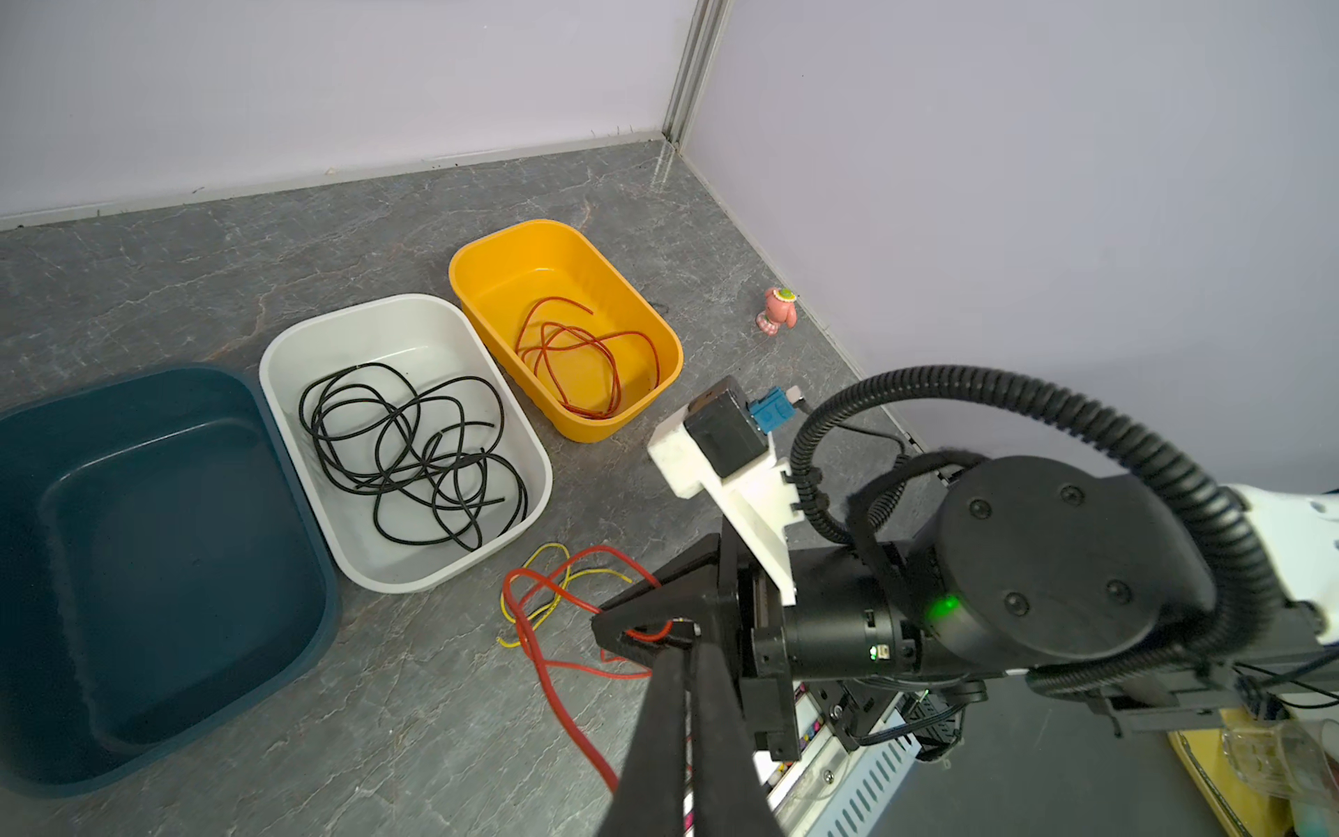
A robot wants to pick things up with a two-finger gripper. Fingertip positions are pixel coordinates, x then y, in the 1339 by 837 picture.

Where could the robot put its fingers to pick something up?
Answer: [[517, 721], [581, 672]]

